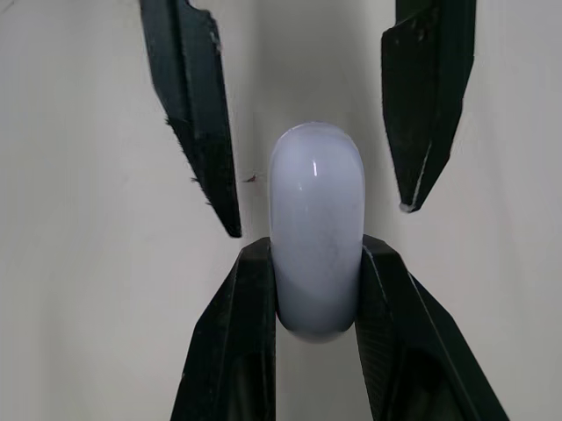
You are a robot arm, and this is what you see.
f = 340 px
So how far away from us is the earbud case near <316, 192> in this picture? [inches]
It's roughly 2.8 in from the lens.
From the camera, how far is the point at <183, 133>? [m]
The point at <183, 133> sits about 0.075 m away.
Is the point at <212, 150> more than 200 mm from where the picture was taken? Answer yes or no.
no
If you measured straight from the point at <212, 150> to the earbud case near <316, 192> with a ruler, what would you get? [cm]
Estimated: 2.5 cm.
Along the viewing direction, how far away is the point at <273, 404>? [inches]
Roughly 2.5 in.
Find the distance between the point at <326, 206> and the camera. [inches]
Somewhere near 2.8 in.
